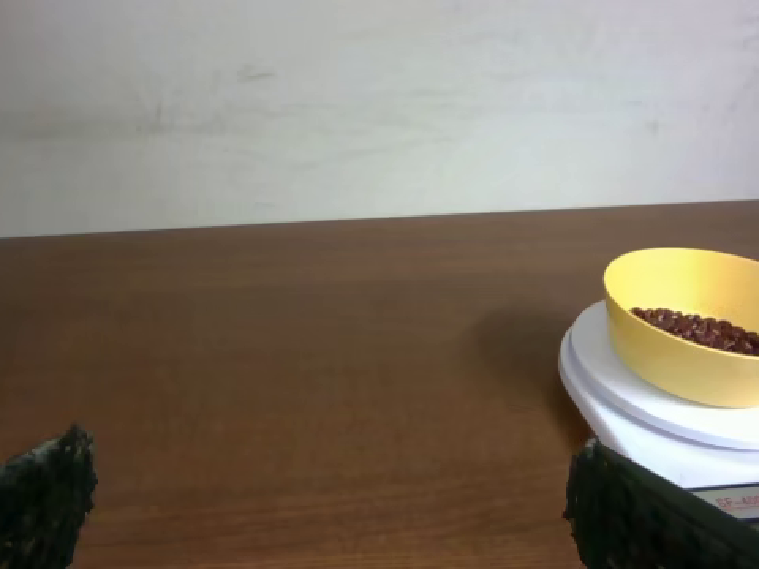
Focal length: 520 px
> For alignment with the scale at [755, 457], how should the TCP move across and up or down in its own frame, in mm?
224 mm right / 131 mm down
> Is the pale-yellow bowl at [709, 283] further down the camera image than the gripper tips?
no
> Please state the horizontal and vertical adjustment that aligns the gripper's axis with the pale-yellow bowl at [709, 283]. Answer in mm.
251 mm right / 78 mm down
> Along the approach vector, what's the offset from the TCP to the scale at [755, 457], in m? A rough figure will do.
0.13 m
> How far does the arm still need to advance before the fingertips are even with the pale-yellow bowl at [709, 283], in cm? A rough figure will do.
24 cm
